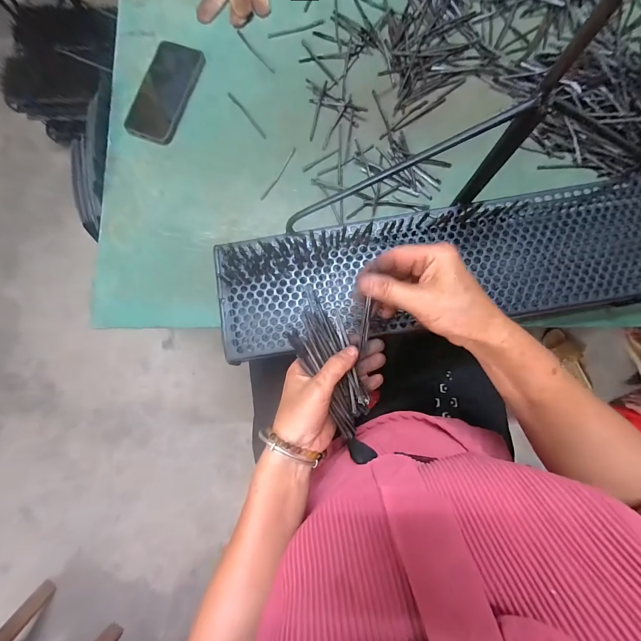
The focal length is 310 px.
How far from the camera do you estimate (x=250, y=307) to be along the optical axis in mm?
363

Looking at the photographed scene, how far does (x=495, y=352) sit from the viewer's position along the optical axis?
0.261 meters

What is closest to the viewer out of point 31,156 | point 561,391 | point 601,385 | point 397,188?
point 561,391

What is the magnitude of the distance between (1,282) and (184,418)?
78.7cm

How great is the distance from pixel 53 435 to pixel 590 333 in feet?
5.834

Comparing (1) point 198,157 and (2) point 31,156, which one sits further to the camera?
(2) point 31,156

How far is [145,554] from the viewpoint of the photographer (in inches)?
39.14

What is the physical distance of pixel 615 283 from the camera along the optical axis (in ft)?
1.170

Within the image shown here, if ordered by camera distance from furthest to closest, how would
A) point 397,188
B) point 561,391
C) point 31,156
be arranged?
point 31,156, point 397,188, point 561,391

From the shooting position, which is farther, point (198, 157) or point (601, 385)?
point (601, 385)

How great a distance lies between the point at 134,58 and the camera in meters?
0.510

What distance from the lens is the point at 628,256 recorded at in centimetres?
35.9

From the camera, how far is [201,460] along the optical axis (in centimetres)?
109.5

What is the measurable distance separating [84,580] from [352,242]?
4.632ft

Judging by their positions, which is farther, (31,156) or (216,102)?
(31,156)

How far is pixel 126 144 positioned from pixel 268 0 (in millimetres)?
337

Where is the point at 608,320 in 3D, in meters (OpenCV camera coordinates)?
(0.414, 0.000, 0.446)

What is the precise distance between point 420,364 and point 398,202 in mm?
247

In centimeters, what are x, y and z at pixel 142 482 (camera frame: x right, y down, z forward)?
(-59.3, 53.7, 103.4)

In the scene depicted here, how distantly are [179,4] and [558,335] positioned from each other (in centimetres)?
123.3

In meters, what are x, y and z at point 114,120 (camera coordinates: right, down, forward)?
(-0.325, -0.315, 0.490)

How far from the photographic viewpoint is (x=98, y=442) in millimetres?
1081

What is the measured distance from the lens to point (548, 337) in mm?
996
